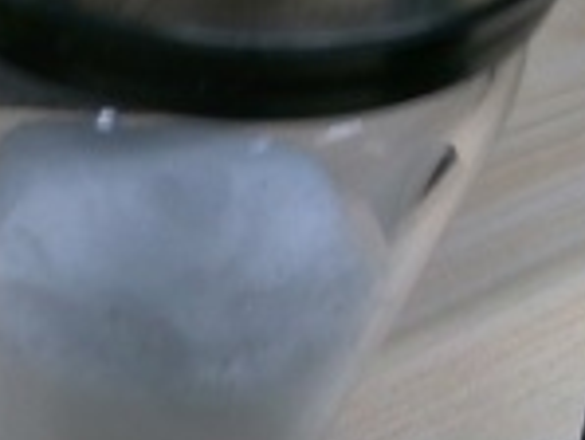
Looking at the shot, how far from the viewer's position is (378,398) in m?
0.160

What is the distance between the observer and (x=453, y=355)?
0.168 m

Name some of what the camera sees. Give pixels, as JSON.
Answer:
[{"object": "white-powder jar", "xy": [155, 347]}]

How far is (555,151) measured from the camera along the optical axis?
20.7cm

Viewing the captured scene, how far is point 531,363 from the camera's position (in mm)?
169

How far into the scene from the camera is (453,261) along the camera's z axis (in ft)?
0.593

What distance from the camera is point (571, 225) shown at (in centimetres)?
19.2

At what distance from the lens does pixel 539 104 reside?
21.8 centimetres

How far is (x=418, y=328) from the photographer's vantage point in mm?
171
